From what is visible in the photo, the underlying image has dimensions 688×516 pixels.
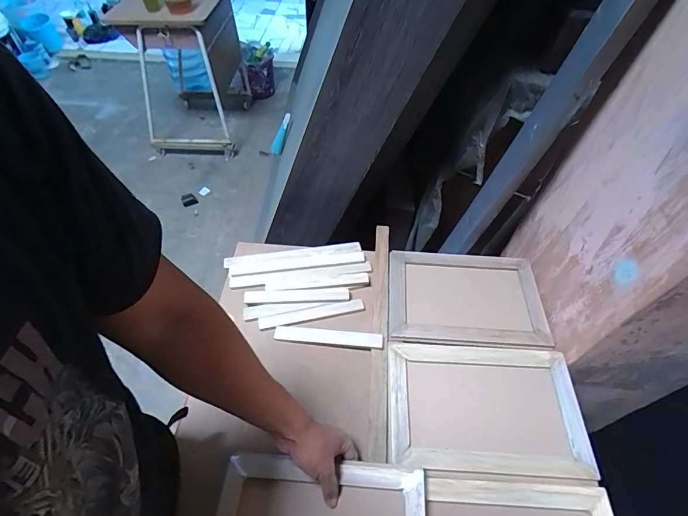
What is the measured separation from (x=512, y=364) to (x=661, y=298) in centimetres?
24.5

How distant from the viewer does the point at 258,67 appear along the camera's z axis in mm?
2488

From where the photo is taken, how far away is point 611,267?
1.919 ft

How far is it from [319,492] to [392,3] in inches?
29.31

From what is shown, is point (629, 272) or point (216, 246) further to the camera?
point (216, 246)

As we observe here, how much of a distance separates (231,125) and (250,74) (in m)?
0.389

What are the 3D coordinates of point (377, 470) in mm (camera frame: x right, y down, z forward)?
(47, 305, 552)

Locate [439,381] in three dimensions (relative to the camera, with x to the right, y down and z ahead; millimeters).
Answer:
(161, 210, 654)

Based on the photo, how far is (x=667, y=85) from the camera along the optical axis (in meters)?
0.530

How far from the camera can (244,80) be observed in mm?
2582

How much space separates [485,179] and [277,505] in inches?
30.12

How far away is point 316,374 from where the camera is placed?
691mm

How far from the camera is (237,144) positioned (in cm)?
237.6

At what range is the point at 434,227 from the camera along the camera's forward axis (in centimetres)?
111.8

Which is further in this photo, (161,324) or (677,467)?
(677,467)

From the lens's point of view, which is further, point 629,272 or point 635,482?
point 635,482

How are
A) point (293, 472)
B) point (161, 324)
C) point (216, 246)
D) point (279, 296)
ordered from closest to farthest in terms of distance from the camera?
point (161, 324) < point (293, 472) < point (279, 296) < point (216, 246)

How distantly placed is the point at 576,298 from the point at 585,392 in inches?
8.95

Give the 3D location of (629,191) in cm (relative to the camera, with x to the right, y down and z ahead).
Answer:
(41.8, -9.8, 56.4)

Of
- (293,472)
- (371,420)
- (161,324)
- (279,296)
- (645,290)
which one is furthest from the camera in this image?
(279,296)

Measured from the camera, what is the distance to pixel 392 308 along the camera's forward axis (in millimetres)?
754

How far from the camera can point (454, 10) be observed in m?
0.527

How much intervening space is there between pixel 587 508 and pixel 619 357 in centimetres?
23.1
